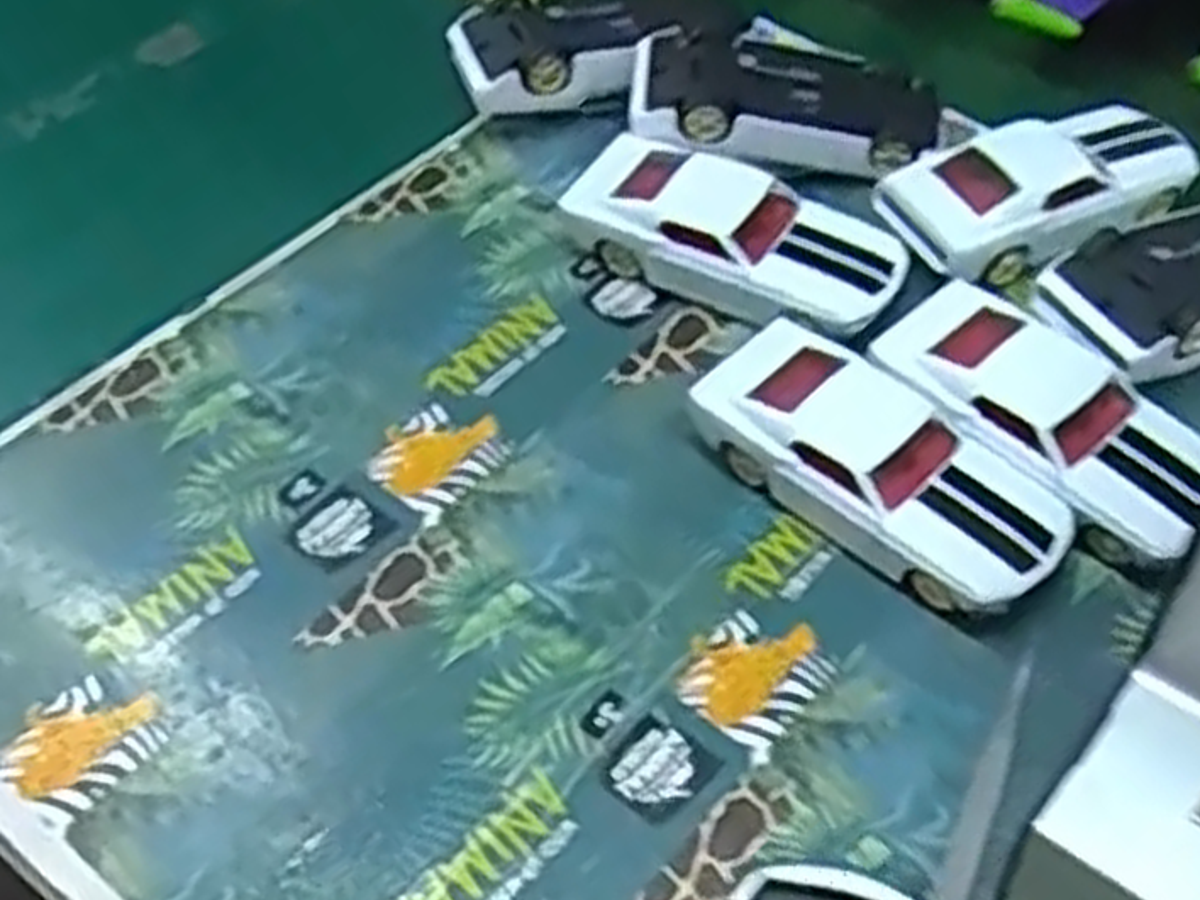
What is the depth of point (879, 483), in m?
0.429
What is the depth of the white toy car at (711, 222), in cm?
51.4
